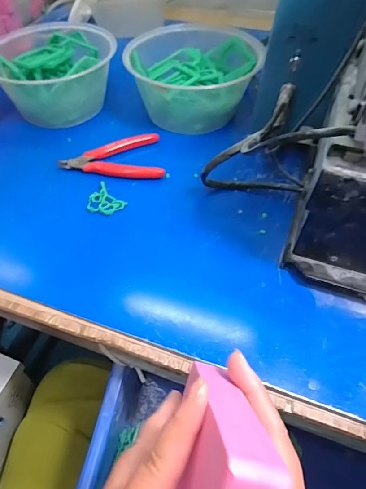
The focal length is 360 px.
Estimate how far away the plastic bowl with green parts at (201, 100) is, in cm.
46.5
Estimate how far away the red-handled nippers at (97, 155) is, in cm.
42.9
